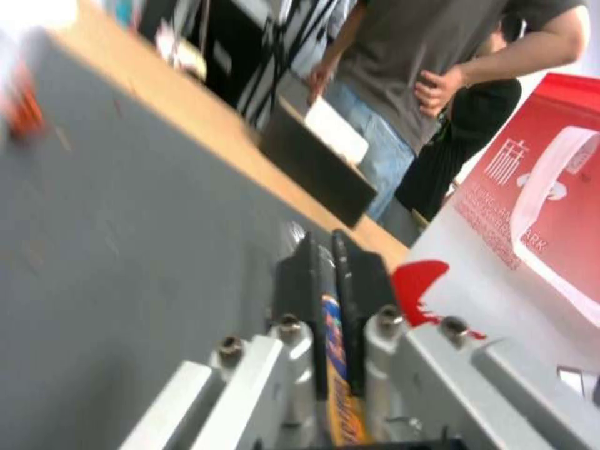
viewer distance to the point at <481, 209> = 0.34 metres
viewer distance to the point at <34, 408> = 0.12 metres
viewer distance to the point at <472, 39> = 0.84 metres
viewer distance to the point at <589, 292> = 0.24 metres
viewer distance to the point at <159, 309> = 0.19 metres
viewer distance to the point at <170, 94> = 0.45 metres
